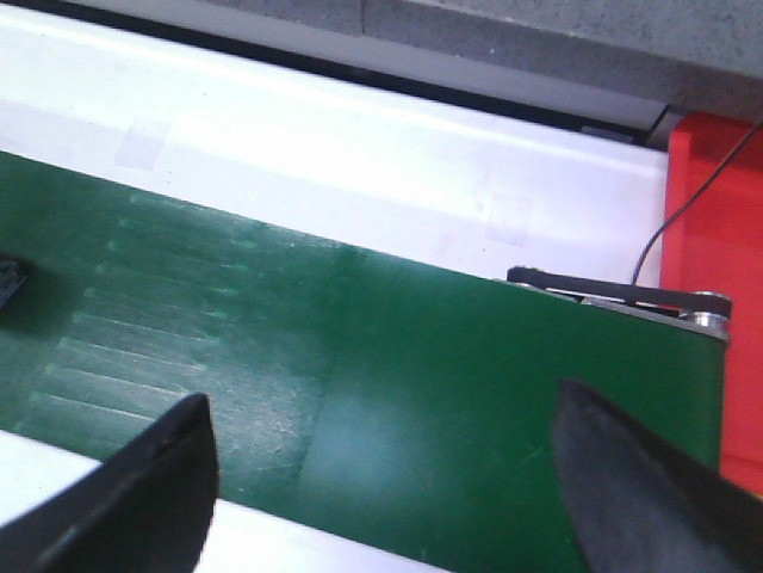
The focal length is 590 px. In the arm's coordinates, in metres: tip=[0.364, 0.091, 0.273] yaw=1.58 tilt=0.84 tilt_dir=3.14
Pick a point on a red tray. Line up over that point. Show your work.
Red tray: pixel (713, 245)
Going straight down, the gripper lands at: (387, 520)
Error right in the picture ≈ 0.228 m
Error up in the picture ≈ 0.179 m
Picture right, in the arm's axes = (cos(yaw), sin(yaw)) = (cos(1.58), sin(1.58)) = (-0.009, 1.000)
Picture up, in the arm's axes = (-sin(yaw), cos(yaw)) = (-1.000, -0.009)
Move = error right × picture right + error up × picture up = 0.228 × (-0.009, 1.000) + 0.179 × (-1.000, -0.009) = (-0.181, 0.226) m
Goal = tip + move = (0.364, 0.091) + (-0.181, 0.226) = (0.183, 0.317) m
Length of the move = √((-0.181)² + 0.226²) = 0.290 m
Lined up to begin with (within 0.02 m)? 0.290 ≥ 0.02, so no
